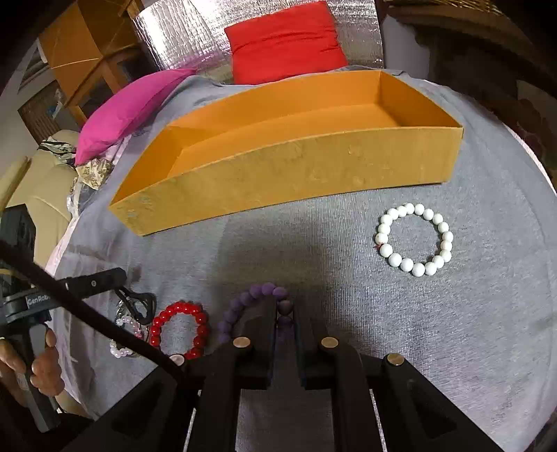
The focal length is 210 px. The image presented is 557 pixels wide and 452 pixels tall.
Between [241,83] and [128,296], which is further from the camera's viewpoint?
[241,83]

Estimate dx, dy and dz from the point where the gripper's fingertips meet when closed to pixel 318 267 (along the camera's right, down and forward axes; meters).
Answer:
(0.025, -0.021, 0.022)

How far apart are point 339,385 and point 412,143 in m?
0.162

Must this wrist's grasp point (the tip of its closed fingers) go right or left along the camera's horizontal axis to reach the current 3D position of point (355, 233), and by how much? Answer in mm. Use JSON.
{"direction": "right", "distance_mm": 55}

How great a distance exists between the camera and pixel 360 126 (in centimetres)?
23.2

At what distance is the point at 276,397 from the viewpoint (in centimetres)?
11.0

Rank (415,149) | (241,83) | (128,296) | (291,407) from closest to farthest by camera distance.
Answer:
(291,407) < (415,149) < (128,296) < (241,83)

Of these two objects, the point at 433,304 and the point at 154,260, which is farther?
the point at 154,260

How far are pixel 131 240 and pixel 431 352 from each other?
345 millimetres

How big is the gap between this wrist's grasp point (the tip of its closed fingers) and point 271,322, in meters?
0.033

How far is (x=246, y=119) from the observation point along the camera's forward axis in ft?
0.972

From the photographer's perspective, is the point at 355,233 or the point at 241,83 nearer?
the point at 355,233

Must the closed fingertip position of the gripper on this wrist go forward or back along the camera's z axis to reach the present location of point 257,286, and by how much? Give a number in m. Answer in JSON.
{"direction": "forward", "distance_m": 0.022}

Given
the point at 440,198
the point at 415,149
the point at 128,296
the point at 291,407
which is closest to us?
the point at 291,407

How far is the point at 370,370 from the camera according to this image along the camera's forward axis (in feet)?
0.214

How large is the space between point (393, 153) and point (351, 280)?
4.00 inches

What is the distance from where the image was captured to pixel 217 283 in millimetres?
166

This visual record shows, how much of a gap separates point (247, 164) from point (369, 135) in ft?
0.304

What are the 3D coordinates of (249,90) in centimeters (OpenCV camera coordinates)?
(-4.8, -23.1, 25.5)

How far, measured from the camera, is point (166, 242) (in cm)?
21.2

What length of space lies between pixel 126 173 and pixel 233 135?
1.065 feet

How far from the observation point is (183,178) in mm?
161

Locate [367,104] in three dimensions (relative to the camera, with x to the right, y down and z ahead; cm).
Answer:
(13.3, -22.0, 26.3)

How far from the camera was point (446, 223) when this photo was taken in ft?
0.461

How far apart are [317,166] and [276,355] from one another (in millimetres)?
137

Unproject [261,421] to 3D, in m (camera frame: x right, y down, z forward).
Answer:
(-0.013, 0.114, 0.102)

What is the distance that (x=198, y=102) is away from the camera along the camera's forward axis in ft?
1.470
